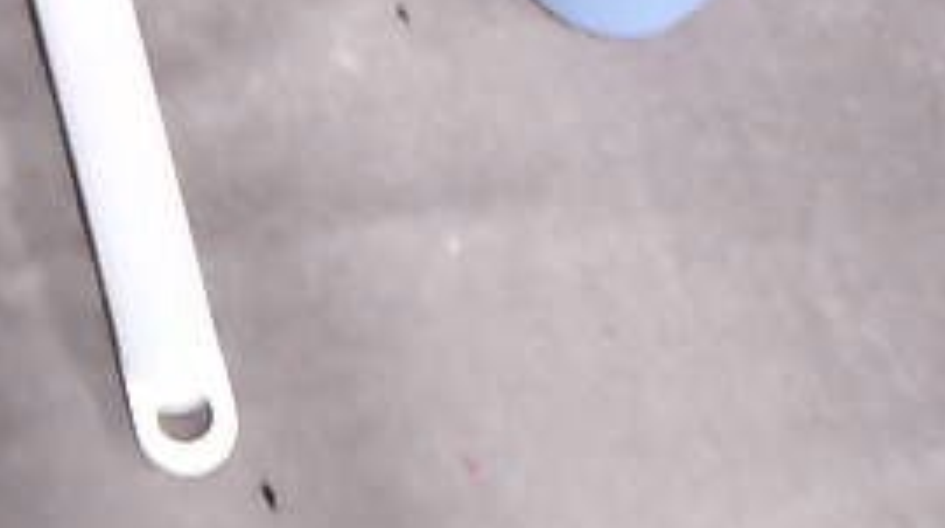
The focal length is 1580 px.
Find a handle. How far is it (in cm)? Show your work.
Pixel: (85, 15)
Opposite edges: (57, 94), (149, 71)
Size in the image = √((149 − 57)² + (94 − 71)²) = 95 px
Real size ≈ 1.9 cm
Distance from the camera = focal length × real size / size in the image = 1580 × 1.9 / 95 = 31.6 cm
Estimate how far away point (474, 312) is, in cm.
34.7
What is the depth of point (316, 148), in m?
0.348
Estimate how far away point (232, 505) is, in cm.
31.3
